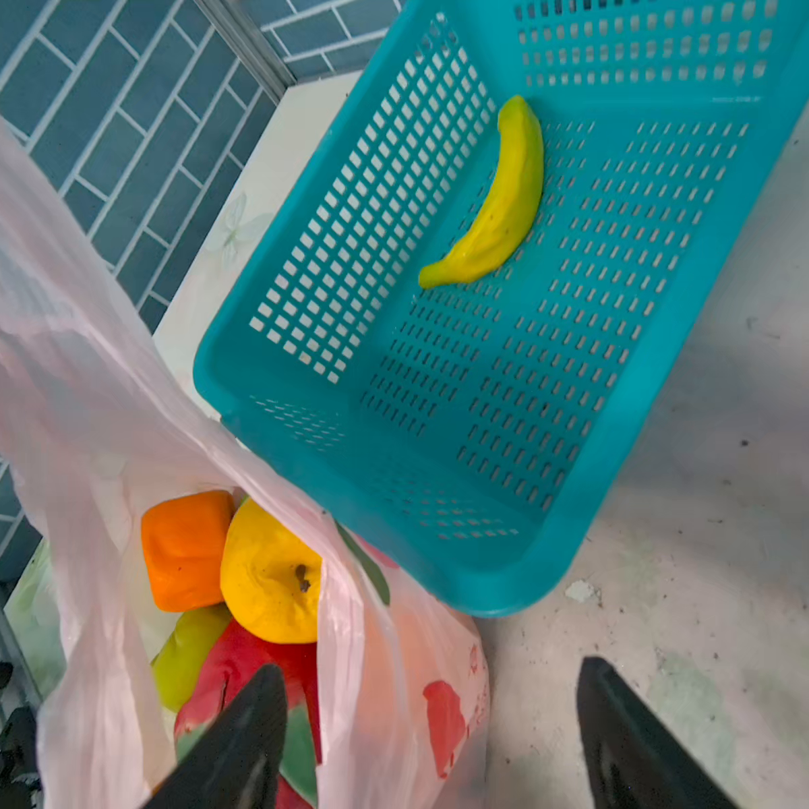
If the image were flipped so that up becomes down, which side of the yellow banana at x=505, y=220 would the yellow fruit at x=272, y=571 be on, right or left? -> left
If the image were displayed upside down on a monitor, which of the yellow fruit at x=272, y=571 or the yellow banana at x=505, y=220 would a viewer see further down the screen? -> the yellow banana
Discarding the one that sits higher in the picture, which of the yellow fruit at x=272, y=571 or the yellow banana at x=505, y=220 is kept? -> the yellow fruit
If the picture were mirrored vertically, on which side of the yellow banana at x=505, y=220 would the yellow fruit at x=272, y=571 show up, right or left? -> left
